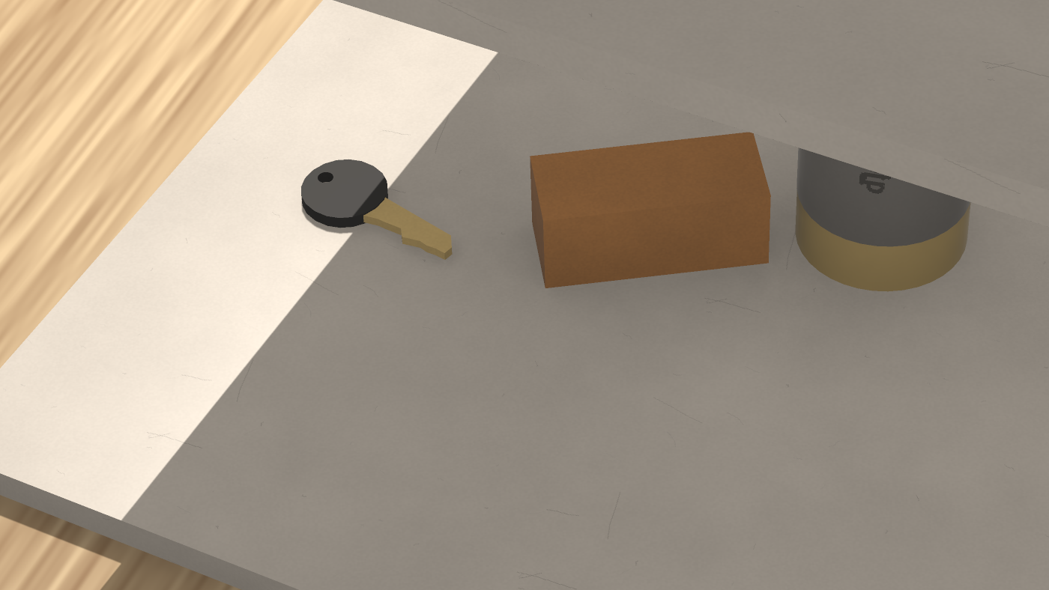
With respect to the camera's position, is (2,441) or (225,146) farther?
(225,146)

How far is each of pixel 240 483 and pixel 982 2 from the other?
0.807 ft

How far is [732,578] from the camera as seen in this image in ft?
2.421

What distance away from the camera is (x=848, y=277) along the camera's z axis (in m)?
0.802

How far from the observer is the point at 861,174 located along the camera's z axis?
778mm

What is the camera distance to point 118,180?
33.49 inches

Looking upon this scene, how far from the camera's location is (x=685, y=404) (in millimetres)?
777

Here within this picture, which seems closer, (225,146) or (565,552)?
(565,552)

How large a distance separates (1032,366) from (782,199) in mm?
82

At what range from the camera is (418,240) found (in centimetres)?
81.5

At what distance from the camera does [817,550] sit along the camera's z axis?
74.3 centimetres

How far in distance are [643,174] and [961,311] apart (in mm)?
83

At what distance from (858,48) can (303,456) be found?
9.09 inches

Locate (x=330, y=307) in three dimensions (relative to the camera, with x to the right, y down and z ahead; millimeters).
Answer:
(-47, 3, 803)

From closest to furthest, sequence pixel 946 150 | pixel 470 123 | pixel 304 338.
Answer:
1. pixel 946 150
2. pixel 304 338
3. pixel 470 123

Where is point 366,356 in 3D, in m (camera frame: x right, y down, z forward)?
(-0.038, 0.015, 0.791)

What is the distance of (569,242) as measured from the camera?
2.613ft
